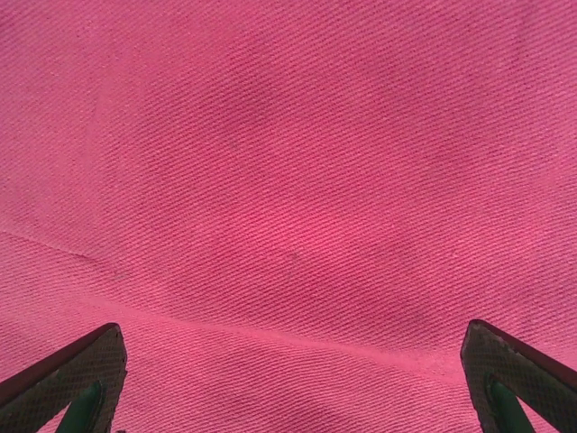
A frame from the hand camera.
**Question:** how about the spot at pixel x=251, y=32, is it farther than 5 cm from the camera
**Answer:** yes

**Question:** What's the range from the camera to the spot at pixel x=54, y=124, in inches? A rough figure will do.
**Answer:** 5

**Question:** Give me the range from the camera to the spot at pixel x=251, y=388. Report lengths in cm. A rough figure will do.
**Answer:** 14

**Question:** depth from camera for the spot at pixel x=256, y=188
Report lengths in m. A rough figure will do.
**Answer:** 0.12

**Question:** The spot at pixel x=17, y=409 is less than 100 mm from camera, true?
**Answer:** yes

